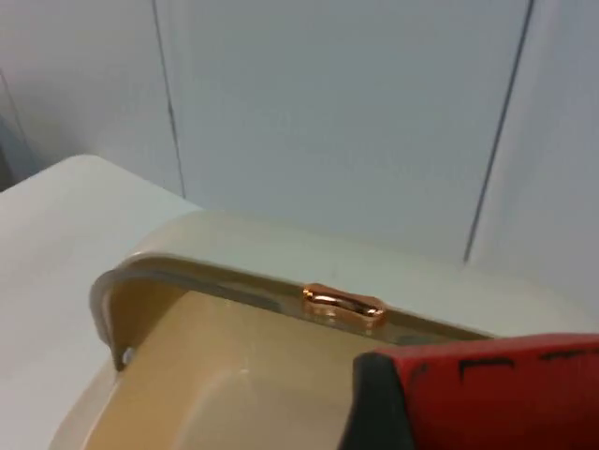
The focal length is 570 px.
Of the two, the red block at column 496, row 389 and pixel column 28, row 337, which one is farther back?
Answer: pixel column 28, row 337
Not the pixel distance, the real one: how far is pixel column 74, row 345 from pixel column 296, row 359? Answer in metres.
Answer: 0.245
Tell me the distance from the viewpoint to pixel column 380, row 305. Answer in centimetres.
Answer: 30.8
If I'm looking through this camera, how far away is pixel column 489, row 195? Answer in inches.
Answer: 20.2
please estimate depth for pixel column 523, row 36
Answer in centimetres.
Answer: 42.3
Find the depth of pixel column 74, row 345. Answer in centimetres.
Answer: 60.9
